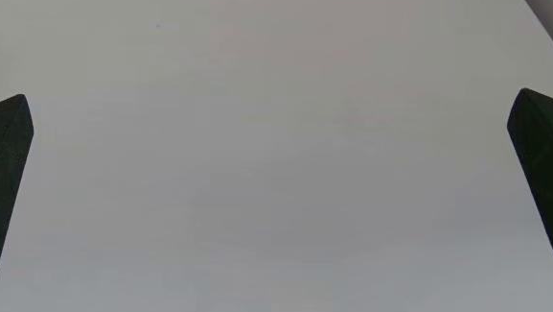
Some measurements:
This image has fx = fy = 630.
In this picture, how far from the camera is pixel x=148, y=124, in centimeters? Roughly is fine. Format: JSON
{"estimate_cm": 44}
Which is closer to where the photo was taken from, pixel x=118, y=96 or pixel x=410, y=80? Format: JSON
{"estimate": "pixel x=118, y=96"}
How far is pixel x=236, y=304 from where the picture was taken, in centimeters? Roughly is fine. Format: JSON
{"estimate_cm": 34}
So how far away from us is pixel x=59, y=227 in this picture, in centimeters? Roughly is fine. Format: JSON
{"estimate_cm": 36}
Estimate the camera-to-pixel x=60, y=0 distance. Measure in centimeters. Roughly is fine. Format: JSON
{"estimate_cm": 55}
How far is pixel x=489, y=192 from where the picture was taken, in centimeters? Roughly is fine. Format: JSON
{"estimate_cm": 45}
